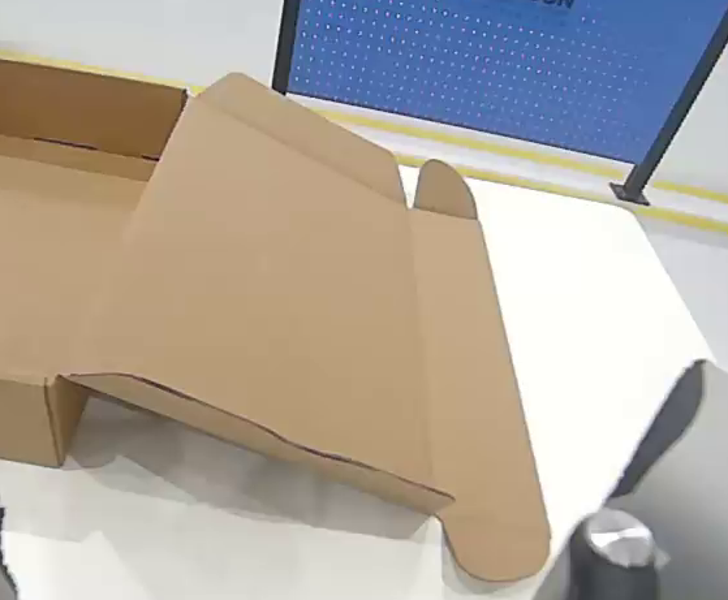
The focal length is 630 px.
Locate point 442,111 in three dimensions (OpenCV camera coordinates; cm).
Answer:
(29.8, -72.6, 256.4)

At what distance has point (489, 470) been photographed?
0.361 m

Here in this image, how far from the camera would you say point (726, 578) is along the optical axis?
79 millimetres

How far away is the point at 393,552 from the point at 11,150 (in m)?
0.439

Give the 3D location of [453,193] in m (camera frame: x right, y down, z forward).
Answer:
(0.077, -0.091, 0.568)

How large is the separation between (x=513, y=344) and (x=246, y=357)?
218 millimetres

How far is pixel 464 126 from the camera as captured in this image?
2.606 metres

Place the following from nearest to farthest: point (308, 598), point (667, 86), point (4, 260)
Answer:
1. point (308, 598)
2. point (4, 260)
3. point (667, 86)

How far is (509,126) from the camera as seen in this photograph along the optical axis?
8.559 ft

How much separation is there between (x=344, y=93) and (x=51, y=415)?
2394 millimetres

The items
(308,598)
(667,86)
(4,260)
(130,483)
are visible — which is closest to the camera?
(308,598)

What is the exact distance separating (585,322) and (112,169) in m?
0.395

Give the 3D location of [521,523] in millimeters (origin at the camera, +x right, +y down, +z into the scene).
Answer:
(86, 121, 337)

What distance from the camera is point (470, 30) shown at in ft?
7.766

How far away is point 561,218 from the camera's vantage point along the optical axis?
0.618 metres

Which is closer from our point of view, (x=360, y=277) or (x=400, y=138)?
(x=360, y=277)

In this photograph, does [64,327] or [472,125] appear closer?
[64,327]

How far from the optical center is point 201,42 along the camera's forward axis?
236.6cm

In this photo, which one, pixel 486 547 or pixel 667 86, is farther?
pixel 667 86

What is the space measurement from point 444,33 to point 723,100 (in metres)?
1.061

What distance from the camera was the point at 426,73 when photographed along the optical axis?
246.3 cm

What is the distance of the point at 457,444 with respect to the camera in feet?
1.213

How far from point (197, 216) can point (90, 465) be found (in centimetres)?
16.6
